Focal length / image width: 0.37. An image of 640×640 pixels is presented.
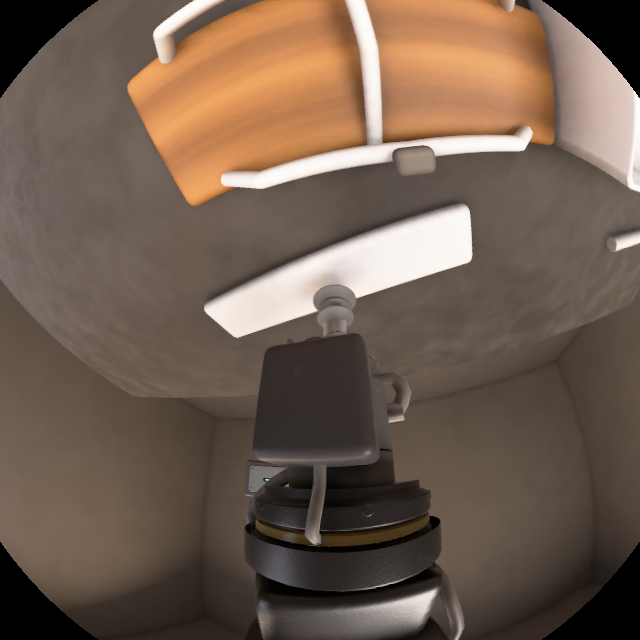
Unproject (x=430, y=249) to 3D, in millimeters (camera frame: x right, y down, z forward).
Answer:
(67, -43, 126)

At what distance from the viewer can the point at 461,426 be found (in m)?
1.522

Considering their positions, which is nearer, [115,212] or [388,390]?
[115,212]

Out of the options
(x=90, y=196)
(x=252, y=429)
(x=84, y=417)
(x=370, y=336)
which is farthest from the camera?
(x=252, y=429)

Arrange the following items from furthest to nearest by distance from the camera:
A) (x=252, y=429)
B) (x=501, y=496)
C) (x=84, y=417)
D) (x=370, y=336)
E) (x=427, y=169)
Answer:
(x=252, y=429), (x=501, y=496), (x=84, y=417), (x=370, y=336), (x=427, y=169)

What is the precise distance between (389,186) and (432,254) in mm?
49

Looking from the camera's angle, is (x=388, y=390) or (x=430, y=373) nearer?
(x=430, y=373)

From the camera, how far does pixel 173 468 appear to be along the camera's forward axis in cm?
146.8

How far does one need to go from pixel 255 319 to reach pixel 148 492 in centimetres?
209.0

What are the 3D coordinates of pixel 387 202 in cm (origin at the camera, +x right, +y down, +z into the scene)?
(3.8, -6.6, 11.6)

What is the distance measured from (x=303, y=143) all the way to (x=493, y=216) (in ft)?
0.411

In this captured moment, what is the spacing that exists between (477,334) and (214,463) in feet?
8.317

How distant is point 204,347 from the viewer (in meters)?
0.228

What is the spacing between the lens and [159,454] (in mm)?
1391

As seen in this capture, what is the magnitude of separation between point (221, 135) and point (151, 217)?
77mm

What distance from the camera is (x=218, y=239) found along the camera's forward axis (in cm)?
13.3

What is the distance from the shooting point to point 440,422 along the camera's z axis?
5.281 feet

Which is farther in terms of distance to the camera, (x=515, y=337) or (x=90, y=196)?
(x=515, y=337)

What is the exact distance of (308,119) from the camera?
0.074m

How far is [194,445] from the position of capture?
71.24 inches

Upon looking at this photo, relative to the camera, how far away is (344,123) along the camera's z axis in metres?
0.075

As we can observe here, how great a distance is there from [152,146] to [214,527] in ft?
8.614

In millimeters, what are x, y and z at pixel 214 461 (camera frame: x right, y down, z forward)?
(-1070, 1435, 1912)
